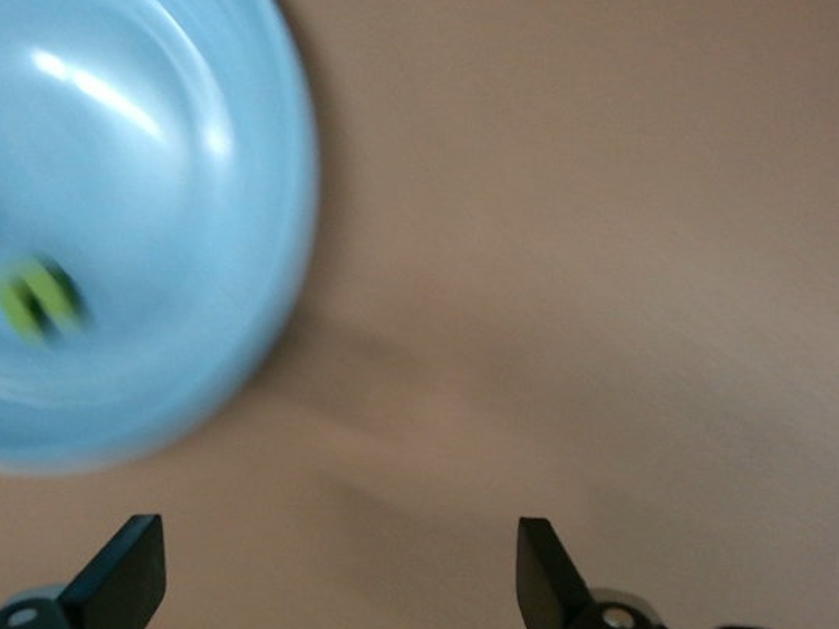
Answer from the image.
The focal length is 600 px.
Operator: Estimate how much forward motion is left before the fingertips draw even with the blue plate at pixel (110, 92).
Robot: around 4.6 cm
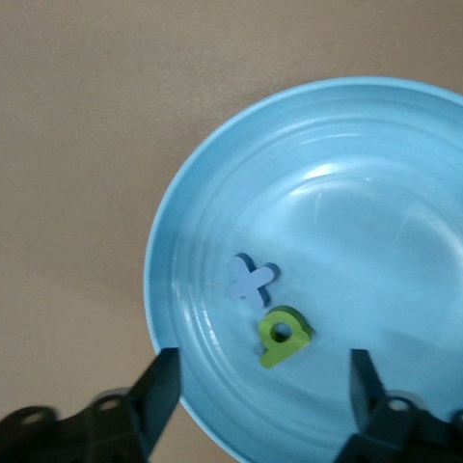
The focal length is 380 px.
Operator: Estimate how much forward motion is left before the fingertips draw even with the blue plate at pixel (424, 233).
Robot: around 1.5 cm
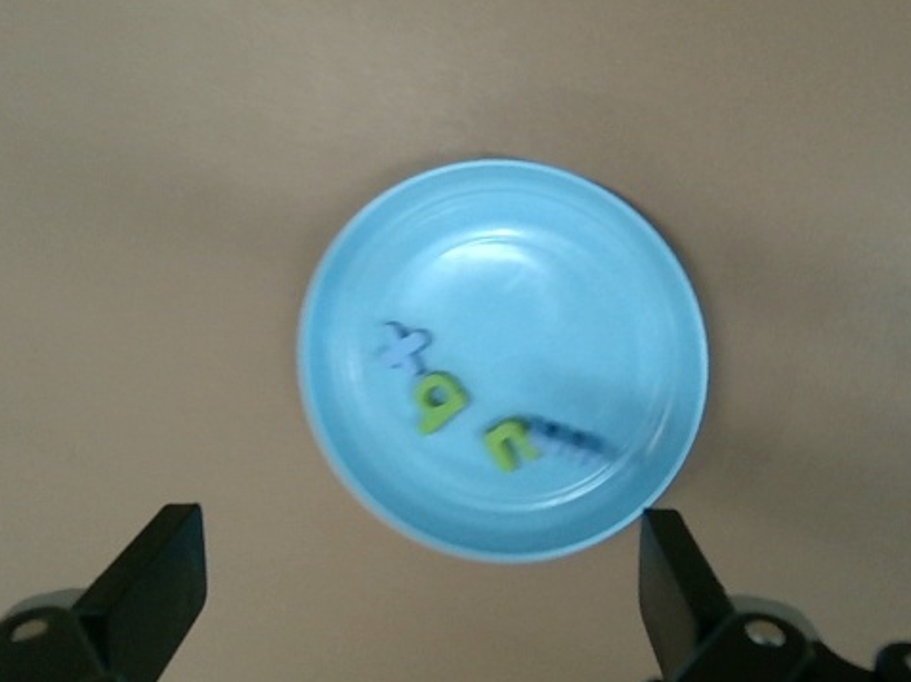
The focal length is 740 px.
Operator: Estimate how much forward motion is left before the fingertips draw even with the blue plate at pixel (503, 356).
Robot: around 21.8 cm
